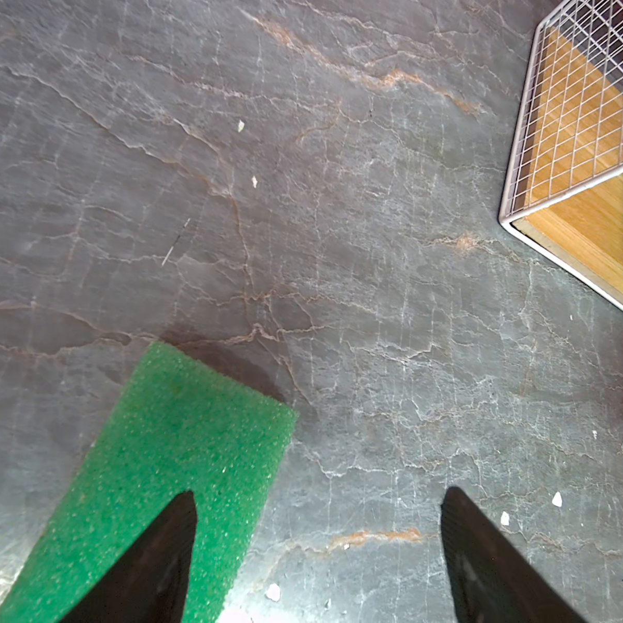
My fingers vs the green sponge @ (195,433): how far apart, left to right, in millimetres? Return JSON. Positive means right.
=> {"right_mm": -46}
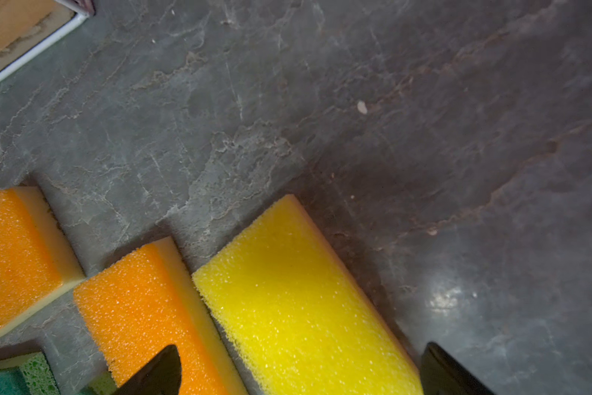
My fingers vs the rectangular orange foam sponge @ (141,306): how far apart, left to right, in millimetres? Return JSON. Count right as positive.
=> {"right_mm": -89}
